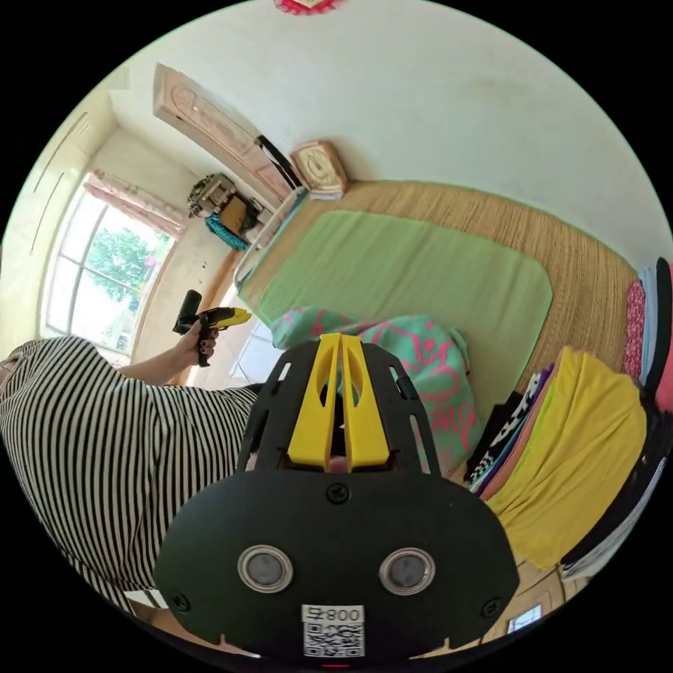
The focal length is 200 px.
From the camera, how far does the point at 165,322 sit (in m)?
2.42

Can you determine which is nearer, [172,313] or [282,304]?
[282,304]

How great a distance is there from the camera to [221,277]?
8.728 feet

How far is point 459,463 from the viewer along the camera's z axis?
350mm

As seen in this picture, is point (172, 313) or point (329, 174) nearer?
point (329, 174)

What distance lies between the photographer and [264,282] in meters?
1.01

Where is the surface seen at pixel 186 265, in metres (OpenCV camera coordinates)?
(-2.277, -1.138, 2.248)

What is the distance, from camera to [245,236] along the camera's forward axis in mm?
2075

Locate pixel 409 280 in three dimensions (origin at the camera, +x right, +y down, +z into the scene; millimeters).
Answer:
(221, -197, 580)

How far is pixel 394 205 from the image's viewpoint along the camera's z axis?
0.69 m

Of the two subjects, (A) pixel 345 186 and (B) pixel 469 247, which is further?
(A) pixel 345 186

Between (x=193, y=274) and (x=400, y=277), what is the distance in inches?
122.89

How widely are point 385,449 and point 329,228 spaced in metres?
0.99

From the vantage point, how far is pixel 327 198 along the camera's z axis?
95.9 cm

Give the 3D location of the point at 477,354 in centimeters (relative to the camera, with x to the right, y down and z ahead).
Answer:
(35.2, 3.0, 42.7)

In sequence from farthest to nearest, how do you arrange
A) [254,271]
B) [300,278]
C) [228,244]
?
[228,244] > [254,271] > [300,278]

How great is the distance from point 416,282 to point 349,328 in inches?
10.05

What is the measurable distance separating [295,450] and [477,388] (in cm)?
50.4

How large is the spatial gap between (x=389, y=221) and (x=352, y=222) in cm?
18.8

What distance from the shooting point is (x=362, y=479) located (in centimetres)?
4.8

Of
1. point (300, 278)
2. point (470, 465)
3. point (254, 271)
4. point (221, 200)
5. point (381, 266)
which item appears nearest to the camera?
point (470, 465)

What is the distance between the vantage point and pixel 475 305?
456 mm

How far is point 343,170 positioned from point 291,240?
0.50 metres
